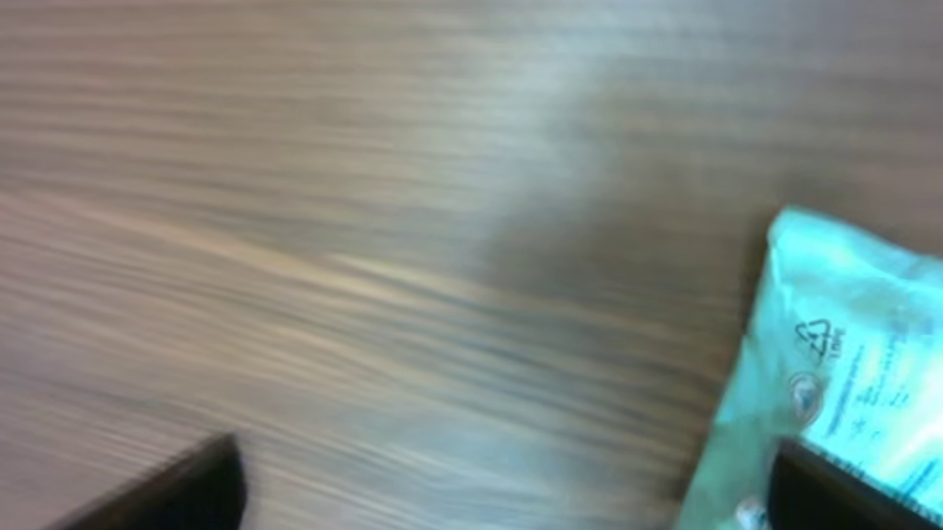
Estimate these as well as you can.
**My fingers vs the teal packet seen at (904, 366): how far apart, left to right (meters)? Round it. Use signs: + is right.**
0.10

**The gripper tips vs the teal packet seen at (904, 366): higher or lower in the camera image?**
lower

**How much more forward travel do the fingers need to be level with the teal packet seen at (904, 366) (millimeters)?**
43

